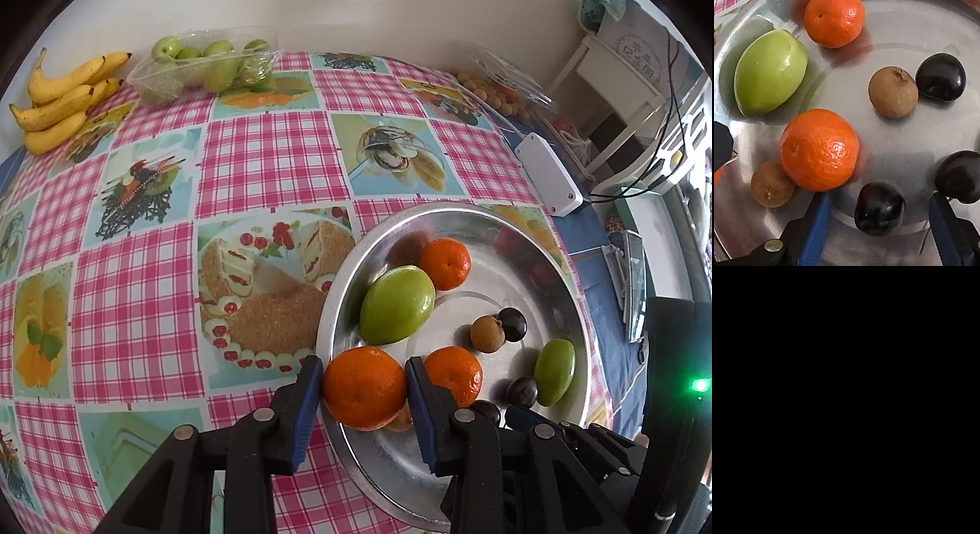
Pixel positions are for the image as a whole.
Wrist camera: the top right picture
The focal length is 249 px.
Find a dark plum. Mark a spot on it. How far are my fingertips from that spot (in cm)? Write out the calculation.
Where the fingertips would meet: at (879, 203), depth ≈ 12.9 cm
Dark plum: at (880, 208), depth ≈ 11.0 cm
Forward = object depth - fingertip depth = 11.0 - 12.9 = -1.9 cm
Right of the fingertips ≈ 0.0 cm
Down from the fingertips ≈ -0.3 cm
Distance = √(forward² + right² + down²) = √((-1.9)² + 0.0² + (-0.3)²) = 1.9 cm
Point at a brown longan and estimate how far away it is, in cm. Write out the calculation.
Pixel: (893, 92)
Edge pixels: (881, 68), (906, 117)
Size in the image = √((906 - 881)² + (117 - 68)²) = 55 px
Physical size ≈ 2.8 cm
Depth = focal length × physical size / size in the image = 249 × 2.8 / 55 = 12.7 cm
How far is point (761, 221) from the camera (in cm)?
13.1
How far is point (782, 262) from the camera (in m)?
0.07
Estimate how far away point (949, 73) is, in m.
0.12
